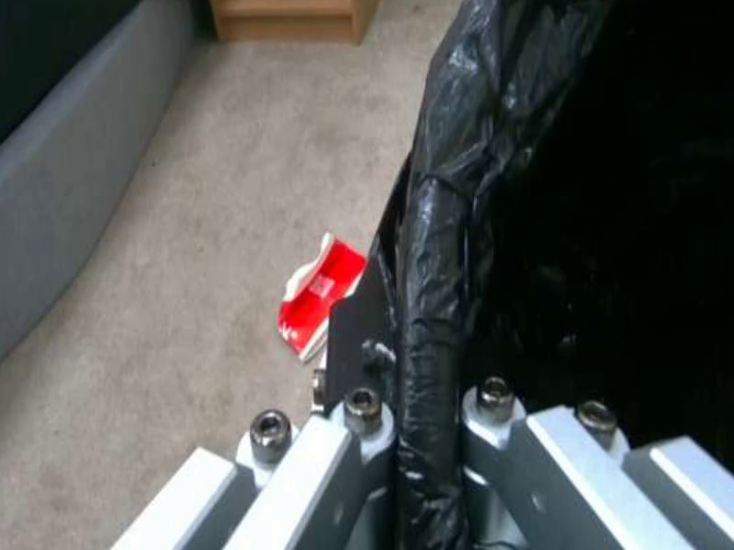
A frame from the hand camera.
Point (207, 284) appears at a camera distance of 69 centimetres.
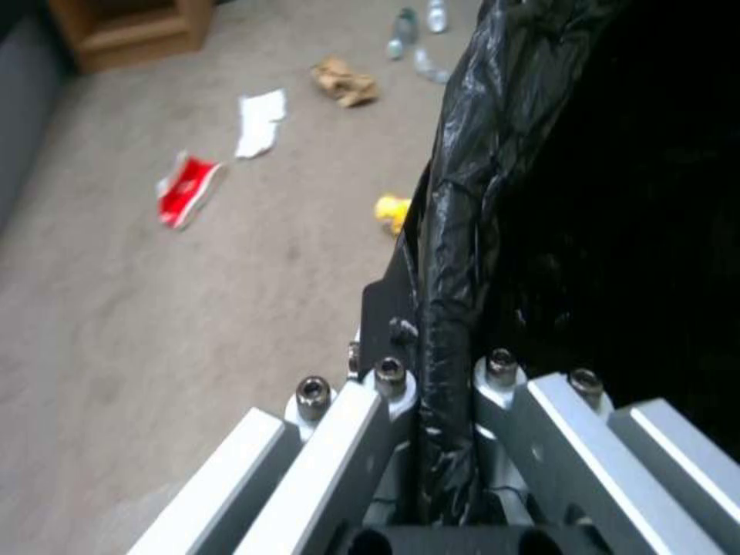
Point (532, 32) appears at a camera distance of 12 centimetres.
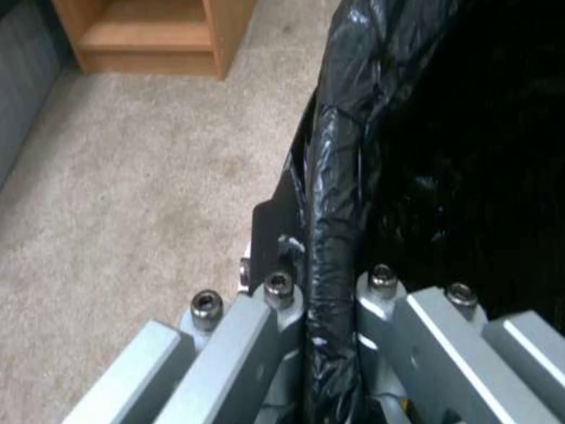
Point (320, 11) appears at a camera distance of 93 centimetres.
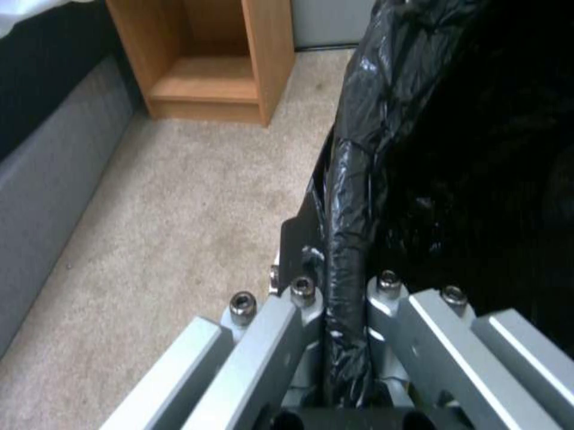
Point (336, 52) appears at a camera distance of 101 centimetres.
